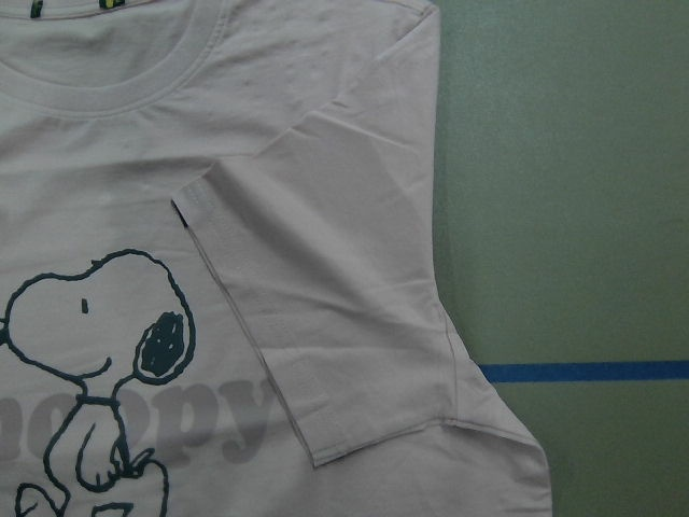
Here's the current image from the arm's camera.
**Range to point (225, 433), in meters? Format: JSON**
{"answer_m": 0.275}

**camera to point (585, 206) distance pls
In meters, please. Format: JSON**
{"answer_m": 0.284}

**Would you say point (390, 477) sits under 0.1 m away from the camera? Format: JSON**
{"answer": false}

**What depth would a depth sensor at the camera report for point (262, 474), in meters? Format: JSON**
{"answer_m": 0.270}

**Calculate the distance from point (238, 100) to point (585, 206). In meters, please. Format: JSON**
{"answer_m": 0.213}

